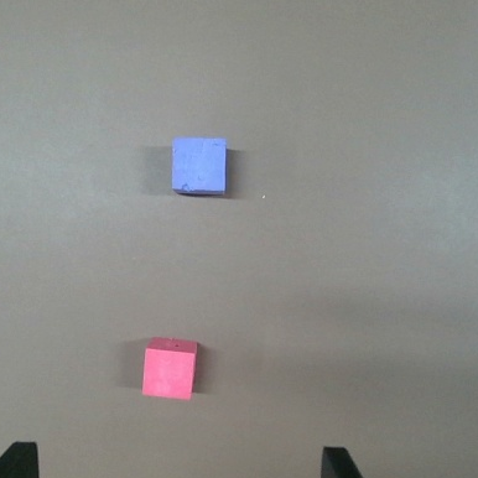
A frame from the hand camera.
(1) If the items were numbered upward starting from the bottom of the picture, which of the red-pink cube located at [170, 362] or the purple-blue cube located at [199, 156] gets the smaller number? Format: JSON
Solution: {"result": "the red-pink cube"}
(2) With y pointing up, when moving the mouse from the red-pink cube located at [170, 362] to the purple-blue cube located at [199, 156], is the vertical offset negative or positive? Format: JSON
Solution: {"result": "positive"}
